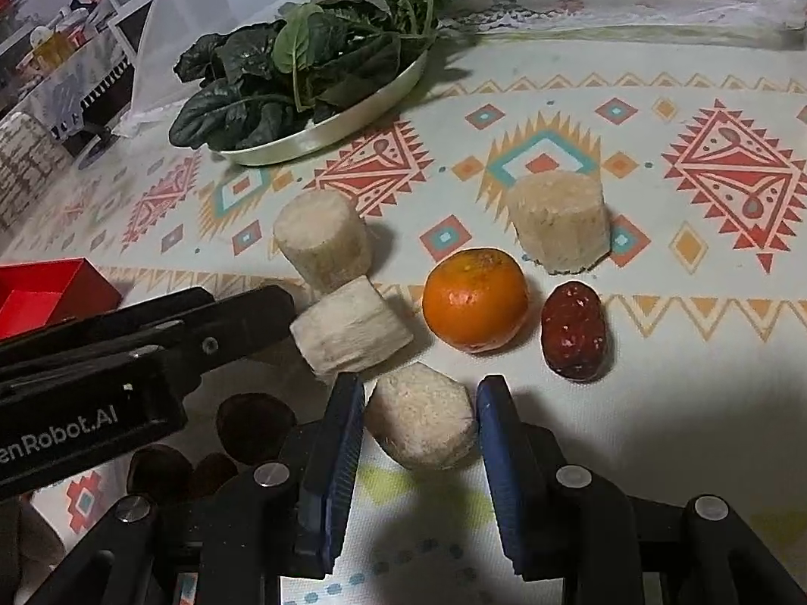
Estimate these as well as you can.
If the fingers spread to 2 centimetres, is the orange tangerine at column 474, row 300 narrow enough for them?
No.

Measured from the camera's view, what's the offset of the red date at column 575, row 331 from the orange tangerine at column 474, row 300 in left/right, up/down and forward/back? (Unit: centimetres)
Right: 2.8 centimetres, down: 0.8 centimetres, back: 0.9 centimetres.

